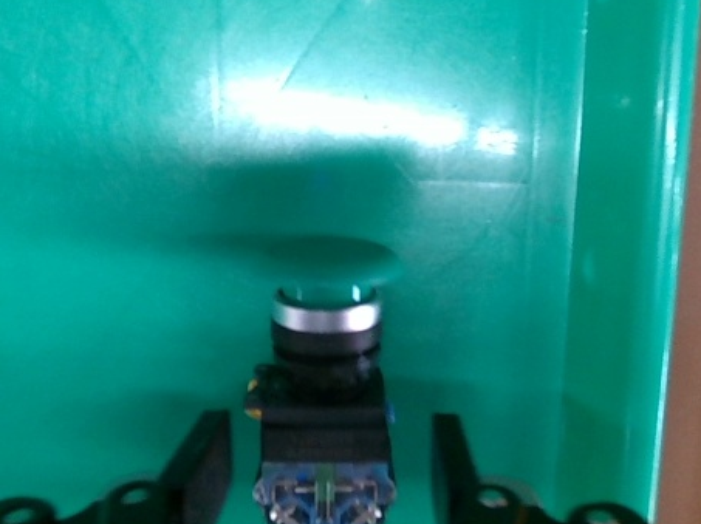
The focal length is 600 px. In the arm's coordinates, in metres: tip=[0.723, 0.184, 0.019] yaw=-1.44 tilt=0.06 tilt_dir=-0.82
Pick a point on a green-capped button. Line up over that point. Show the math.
Green-capped button: at (325, 402)
Where the gripper would land: (334, 445)
Error right in the image ≈ -0.002 m
Error up in the image ≈ 0.014 m
Image right, in the arm's axes = (cos(yaw), sin(yaw)) = (cos(-1.44), sin(-1.44)) = (0.130, -0.991)
Image up, in the arm's axes = (-sin(yaw), cos(yaw)) = (0.991, 0.130)
Move = error right × image right + error up × image up = -0.002 × (0.130, -0.991) + 0.014 × (0.991, 0.130) = (0.014, 0.004) m
Target = tip + move = (0.723, 0.184) + (0.014, 0.004) = (0.737, 0.188) m
Length of the move = √(0.014² + 0.004²) = 0.015 m
Lined up to begin with (within 0.02 m)? 0.015 < 0.02, so yes
